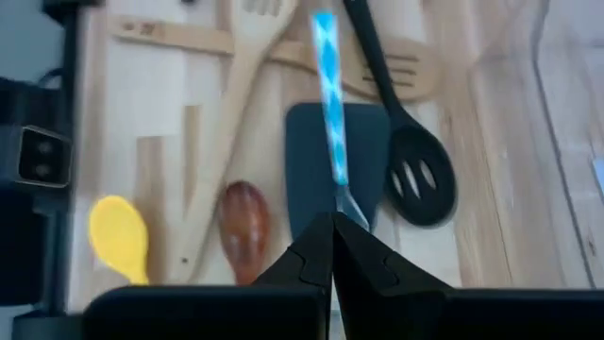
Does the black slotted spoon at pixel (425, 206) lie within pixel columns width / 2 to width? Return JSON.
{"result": "yes"}
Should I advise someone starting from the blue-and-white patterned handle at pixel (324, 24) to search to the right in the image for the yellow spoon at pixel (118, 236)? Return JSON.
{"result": "no"}
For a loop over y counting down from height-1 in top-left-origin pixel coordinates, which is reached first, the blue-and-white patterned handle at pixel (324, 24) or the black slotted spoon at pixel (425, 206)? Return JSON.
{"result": "the black slotted spoon"}
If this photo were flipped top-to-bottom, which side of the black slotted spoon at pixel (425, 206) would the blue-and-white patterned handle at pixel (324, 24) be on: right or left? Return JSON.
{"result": "left"}
